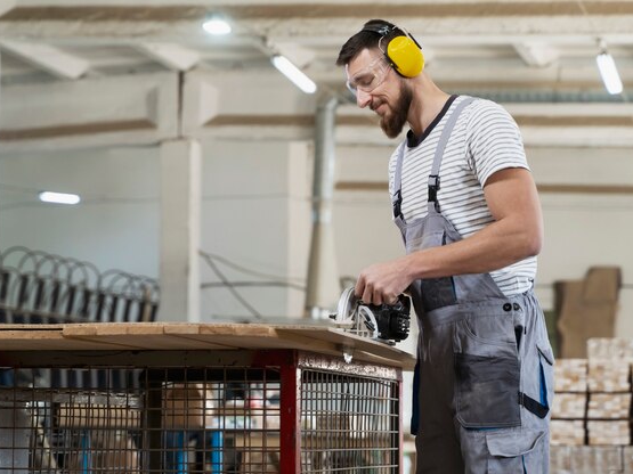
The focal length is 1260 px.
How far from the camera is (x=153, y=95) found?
14842mm

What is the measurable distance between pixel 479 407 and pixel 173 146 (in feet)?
39.7

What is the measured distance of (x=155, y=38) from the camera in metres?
11.2

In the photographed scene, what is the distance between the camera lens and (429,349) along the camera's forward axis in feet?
8.70

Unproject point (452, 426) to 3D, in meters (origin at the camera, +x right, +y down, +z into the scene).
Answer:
(0.28, 0.40, 2.62)

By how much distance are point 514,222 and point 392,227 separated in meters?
15.1

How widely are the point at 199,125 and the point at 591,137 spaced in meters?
4.43

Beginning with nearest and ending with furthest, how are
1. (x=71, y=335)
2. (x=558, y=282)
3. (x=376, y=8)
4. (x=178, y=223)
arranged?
(x=71, y=335) < (x=376, y=8) < (x=178, y=223) < (x=558, y=282)

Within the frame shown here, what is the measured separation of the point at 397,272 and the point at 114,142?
41.2 feet

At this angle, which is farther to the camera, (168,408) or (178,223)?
(178,223)

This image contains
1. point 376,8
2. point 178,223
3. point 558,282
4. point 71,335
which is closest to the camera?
point 71,335

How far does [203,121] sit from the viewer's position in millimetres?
14510

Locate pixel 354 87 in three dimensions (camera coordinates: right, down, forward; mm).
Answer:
(85, -340, 2849)

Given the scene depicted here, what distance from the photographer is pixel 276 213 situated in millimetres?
15707

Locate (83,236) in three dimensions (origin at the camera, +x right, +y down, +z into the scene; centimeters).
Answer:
(-326, -1, 1763)

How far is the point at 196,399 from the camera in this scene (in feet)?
9.10

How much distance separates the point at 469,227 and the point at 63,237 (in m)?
15.6

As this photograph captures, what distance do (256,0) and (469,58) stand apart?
12.4ft

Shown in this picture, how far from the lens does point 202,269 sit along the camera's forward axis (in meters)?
16.3

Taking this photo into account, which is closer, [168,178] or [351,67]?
[351,67]

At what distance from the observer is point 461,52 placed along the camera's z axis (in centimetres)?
1394

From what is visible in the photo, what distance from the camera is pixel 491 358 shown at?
2.52 m

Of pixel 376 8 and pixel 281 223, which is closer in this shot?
pixel 376 8
